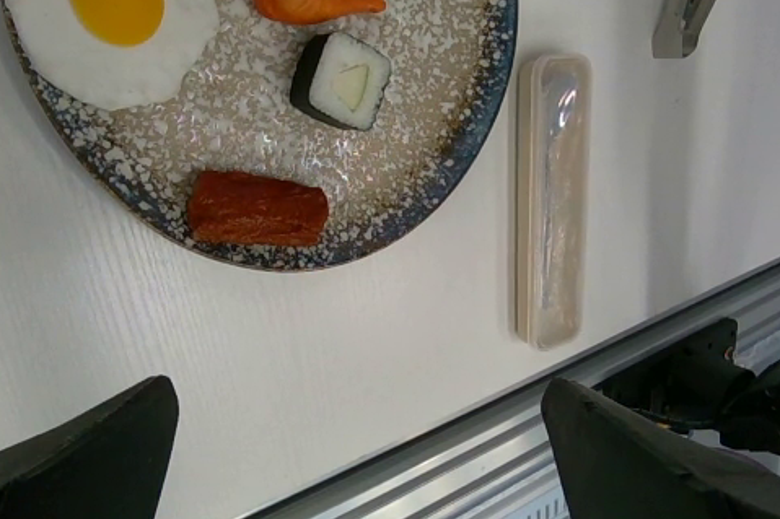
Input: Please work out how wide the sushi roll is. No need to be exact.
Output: 5 centimeters
